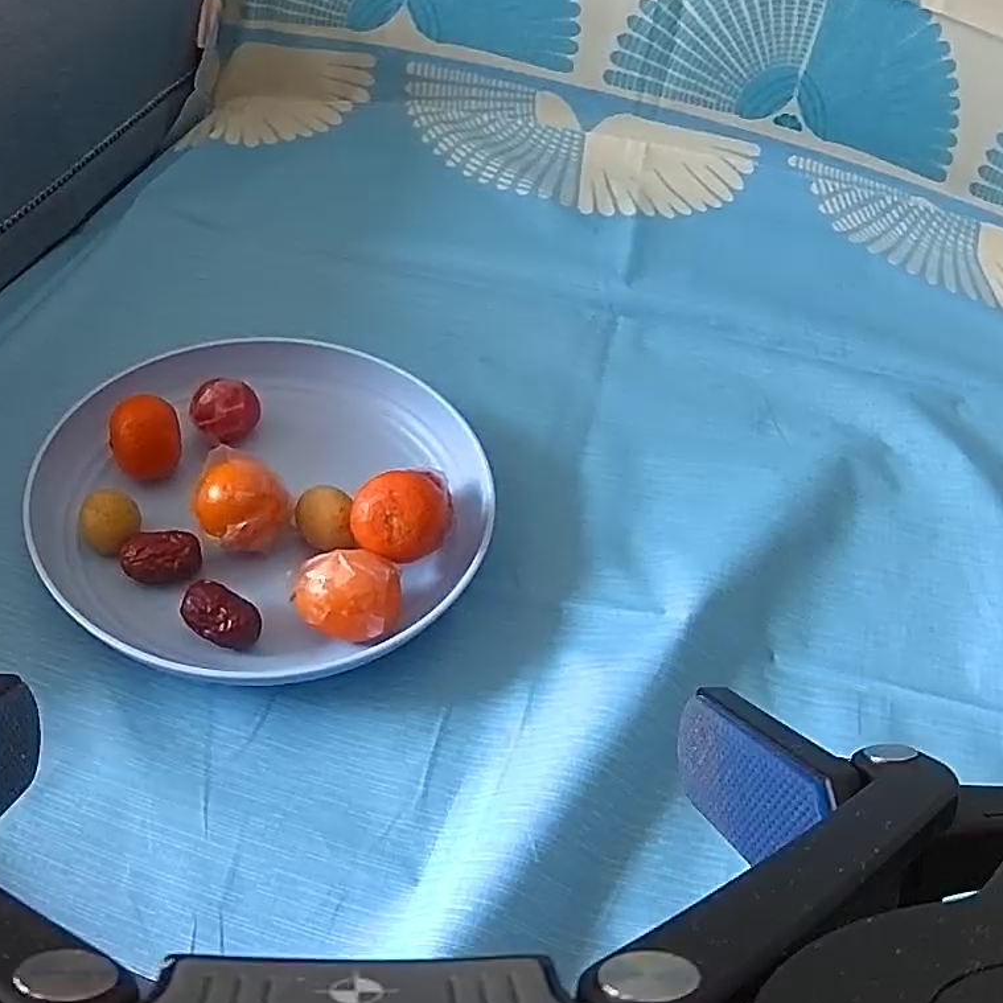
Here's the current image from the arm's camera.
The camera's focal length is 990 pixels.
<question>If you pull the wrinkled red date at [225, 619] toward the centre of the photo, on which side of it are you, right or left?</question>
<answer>right</answer>
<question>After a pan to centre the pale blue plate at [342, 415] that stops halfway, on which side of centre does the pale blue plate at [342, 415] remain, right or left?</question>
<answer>left</answer>
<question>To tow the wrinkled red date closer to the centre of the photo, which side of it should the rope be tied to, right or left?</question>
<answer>right</answer>
